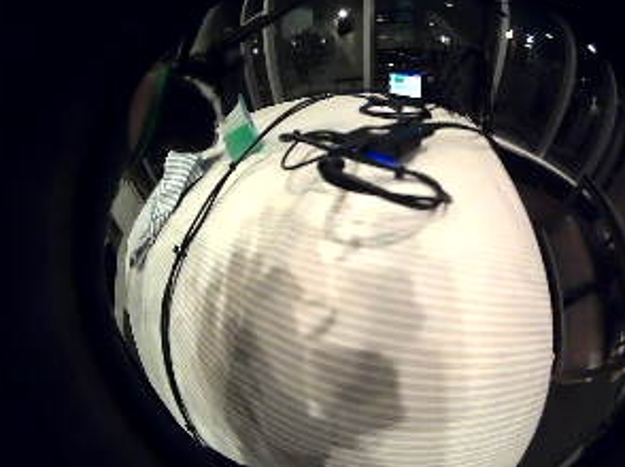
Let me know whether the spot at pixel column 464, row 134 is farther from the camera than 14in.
Nope.

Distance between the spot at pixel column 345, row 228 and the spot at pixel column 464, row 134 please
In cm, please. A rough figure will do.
Approximately 28cm.

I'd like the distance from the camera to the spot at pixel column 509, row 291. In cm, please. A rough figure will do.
Approximately 6cm.

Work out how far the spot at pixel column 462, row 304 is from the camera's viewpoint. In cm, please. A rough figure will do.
Approximately 8cm.

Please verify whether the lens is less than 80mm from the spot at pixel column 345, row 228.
Nope.

